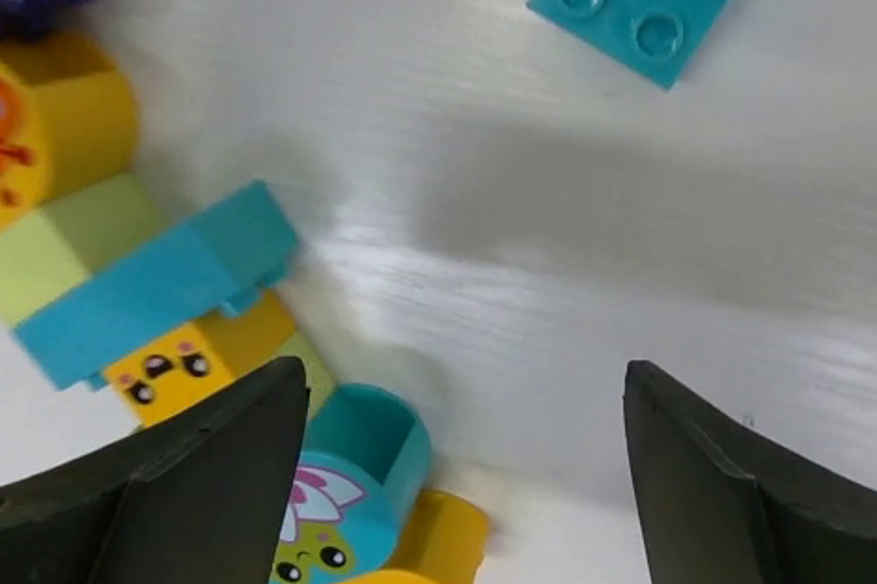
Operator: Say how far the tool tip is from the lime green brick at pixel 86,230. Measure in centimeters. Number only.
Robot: 9
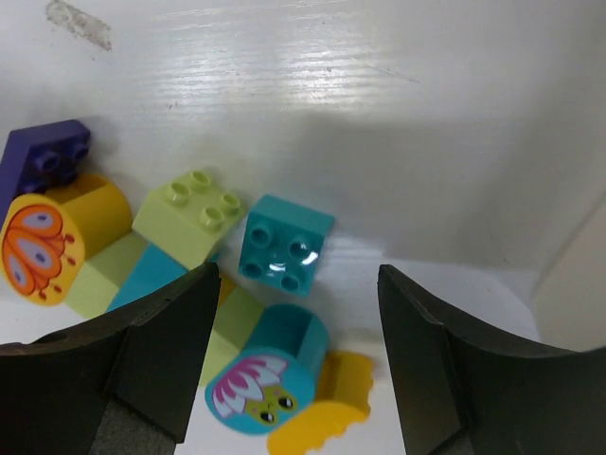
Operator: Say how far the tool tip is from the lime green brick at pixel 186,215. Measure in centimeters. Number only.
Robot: 5
